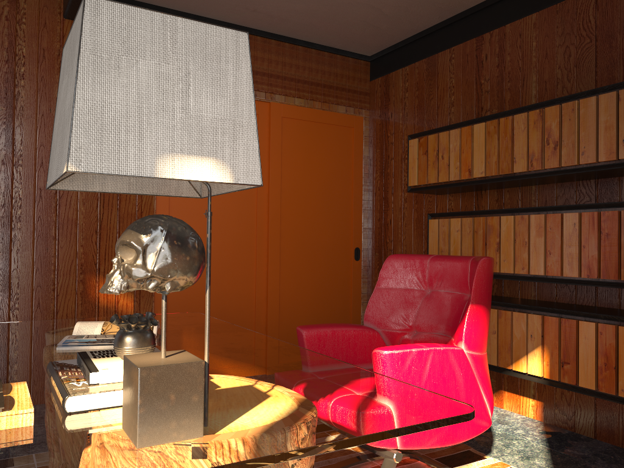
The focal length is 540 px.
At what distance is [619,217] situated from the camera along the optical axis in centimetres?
243

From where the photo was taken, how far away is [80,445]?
37.1 inches

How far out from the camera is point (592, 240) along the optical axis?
8.26ft

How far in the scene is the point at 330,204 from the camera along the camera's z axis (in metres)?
4.36

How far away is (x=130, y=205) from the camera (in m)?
3.53

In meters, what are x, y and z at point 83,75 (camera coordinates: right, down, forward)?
(-0.34, -0.24, 0.81)

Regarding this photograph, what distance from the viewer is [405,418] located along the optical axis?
3.65ft

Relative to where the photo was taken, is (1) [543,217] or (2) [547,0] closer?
(1) [543,217]

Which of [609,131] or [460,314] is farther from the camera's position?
[609,131]

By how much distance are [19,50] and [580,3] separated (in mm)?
3213

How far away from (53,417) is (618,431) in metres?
2.69

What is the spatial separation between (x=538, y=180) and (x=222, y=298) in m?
2.25

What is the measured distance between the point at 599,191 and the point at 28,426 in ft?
9.12

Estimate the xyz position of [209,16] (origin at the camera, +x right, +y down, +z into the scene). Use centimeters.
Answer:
(-71, -152, 377)

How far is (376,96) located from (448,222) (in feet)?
5.25

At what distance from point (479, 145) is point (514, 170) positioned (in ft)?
0.96

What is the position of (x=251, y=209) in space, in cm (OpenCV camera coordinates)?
(-45, -18, 404)

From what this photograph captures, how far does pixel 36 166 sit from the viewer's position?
10.7 feet

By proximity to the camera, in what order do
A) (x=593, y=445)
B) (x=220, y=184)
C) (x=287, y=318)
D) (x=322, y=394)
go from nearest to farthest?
1. (x=220, y=184)
2. (x=322, y=394)
3. (x=593, y=445)
4. (x=287, y=318)

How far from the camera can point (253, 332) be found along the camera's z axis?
2181 mm

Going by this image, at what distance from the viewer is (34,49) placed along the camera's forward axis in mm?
3249

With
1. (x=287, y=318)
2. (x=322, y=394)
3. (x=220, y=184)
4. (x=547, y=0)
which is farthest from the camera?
(x=287, y=318)
